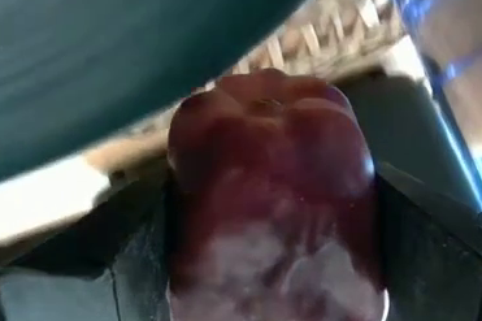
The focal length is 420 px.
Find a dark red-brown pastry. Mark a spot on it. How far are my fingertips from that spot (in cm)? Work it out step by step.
Where the fingertips would meet: pixel (281, 181), depth ≈ 10.9 cm
Dark red-brown pastry: pixel (269, 178), depth ≈ 7.8 cm
Ahead = object depth − fingertip depth = 7.8 − 10.9 = -3.1 cm
Right of the fingertips ≈ -0.5 cm
Down from the fingertips ≈ -0.6 cm
Total distance = √(ahead² + right² + down²) = √((-3.1)² + (-0.5)² + (-0.6)²) = 3.2 cm
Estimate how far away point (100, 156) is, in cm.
26.5
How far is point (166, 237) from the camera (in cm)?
8.8
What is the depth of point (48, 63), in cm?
9.7
